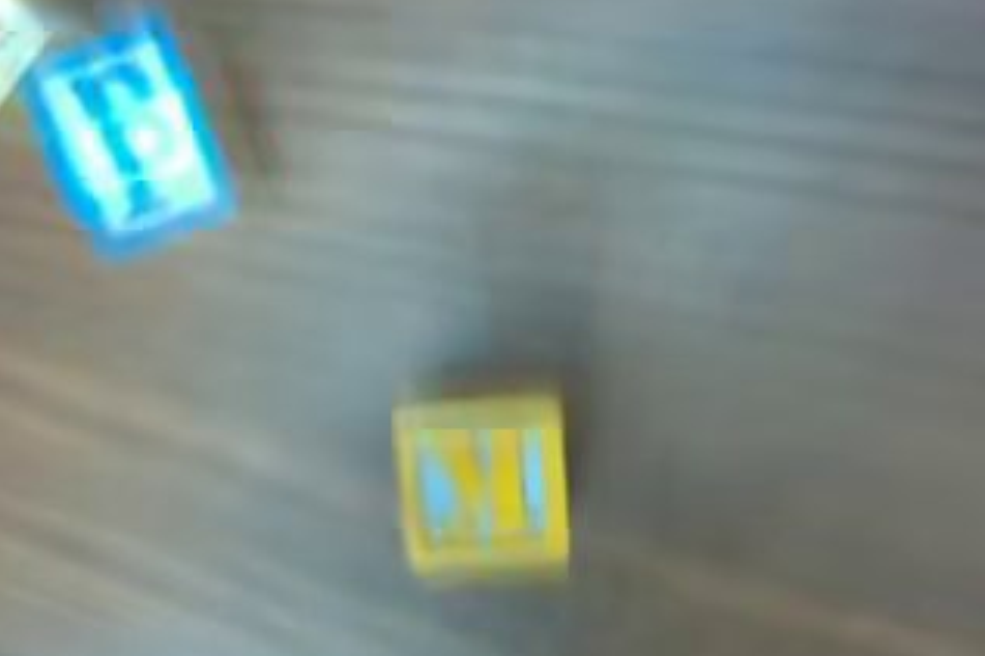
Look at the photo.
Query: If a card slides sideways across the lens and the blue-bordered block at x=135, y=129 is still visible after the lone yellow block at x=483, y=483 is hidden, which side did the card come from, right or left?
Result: Right.
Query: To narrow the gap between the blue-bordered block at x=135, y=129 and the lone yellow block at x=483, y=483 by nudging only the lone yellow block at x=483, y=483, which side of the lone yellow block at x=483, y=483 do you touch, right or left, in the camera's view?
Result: Right.
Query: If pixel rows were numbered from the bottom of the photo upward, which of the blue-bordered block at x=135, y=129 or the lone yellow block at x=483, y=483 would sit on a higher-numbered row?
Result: The blue-bordered block.
